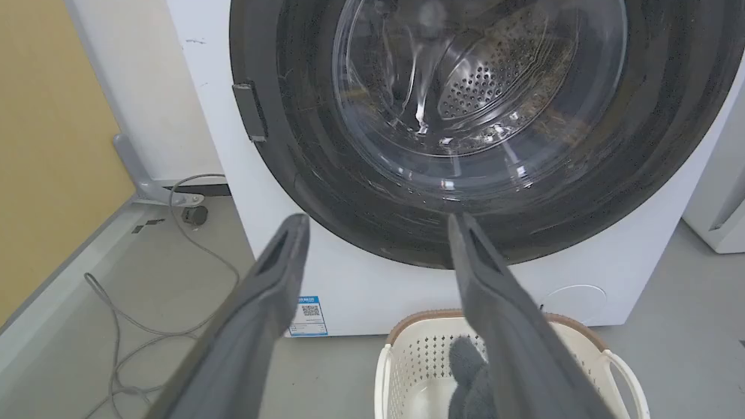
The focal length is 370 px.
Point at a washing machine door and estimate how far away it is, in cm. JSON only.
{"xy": [491, 166], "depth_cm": 48.0}
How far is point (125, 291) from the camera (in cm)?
84.1
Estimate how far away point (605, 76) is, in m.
0.395
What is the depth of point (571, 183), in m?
0.429
